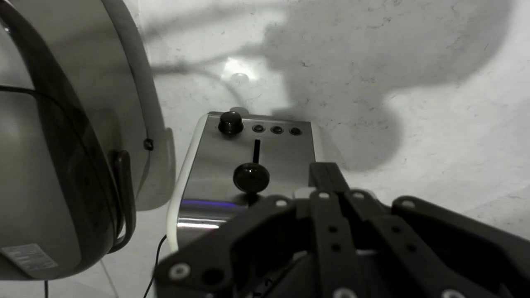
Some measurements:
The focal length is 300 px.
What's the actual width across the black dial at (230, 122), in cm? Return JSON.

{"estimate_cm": 2.8}

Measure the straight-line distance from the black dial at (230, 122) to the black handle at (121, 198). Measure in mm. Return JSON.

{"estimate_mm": 141}

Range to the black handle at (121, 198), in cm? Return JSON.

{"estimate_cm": 32.2}

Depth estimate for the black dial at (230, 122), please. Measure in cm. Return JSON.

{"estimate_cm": 34.4}

